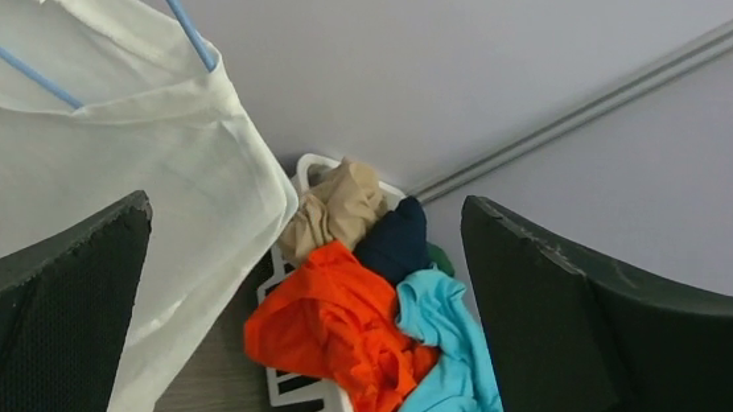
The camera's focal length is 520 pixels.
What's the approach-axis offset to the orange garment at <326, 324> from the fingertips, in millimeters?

That'd be 126 mm.

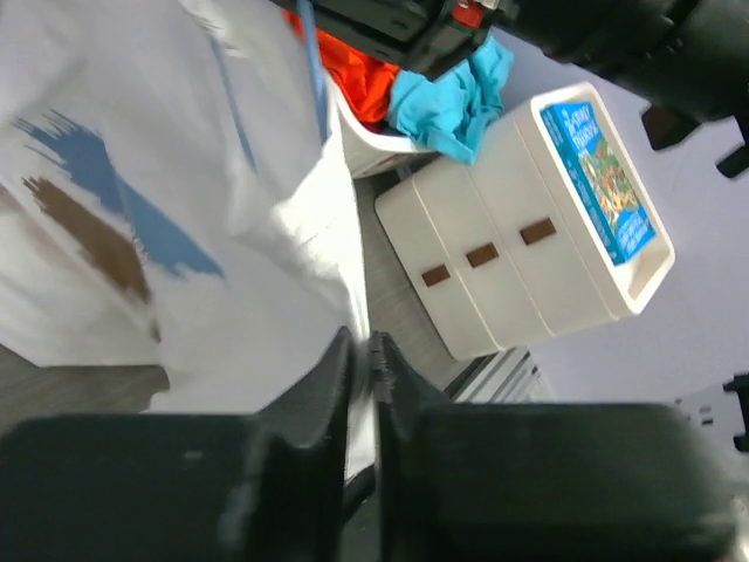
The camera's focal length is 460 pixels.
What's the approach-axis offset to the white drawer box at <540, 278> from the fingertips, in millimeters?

That'd be 273 mm.

